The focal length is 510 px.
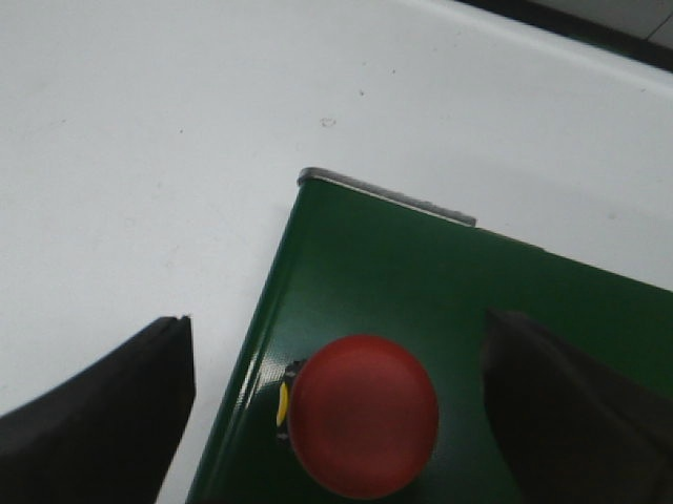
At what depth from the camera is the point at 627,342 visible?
0.22 m

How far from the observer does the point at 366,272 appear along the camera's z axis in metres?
0.22

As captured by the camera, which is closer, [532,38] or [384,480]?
[384,480]

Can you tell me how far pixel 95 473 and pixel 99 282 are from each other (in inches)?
8.51

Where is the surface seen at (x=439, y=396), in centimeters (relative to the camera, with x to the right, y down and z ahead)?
(4.0, 6.6, 20.5)

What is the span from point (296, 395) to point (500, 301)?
0.12m

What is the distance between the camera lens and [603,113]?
335mm

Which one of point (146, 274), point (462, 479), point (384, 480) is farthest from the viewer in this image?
point (146, 274)

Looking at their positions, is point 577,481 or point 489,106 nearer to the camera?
point 577,481

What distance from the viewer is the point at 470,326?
0.702 ft

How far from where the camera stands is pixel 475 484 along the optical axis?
19.6cm

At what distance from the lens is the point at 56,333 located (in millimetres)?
263

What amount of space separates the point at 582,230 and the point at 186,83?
0.25 meters

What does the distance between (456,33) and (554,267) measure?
19.0 cm

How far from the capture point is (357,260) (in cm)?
21.7

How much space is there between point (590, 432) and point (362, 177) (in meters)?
0.24

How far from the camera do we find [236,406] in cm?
19.8

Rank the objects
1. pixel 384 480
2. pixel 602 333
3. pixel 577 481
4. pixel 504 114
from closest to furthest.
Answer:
pixel 577 481
pixel 384 480
pixel 602 333
pixel 504 114

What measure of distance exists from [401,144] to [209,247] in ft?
0.42

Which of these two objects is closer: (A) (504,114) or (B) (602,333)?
(B) (602,333)

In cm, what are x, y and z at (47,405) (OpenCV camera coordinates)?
(-4.2, 2.6, 7.5)

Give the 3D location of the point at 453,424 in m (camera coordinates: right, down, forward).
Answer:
(0.045, 0.076, 0.202)

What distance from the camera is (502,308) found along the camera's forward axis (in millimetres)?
217
